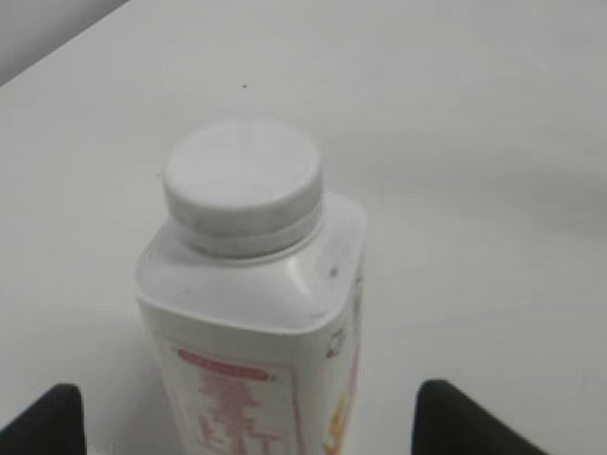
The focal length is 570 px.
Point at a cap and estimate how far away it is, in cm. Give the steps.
Location: (241, 179)
Edge pixels: (164, 187), (322, 187)
Size in pixels = 322 - 164 = 158 px
Actual size ≈ 3.6 cm
Depth = focal length · actual size / size in pixels = 570 · 3.6 / 158 = 13.0 cm
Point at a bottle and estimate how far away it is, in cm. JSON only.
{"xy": [250, 275], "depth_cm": 13.3}
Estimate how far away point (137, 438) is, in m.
0.224
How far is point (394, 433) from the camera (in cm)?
21.6
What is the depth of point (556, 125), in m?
0.343
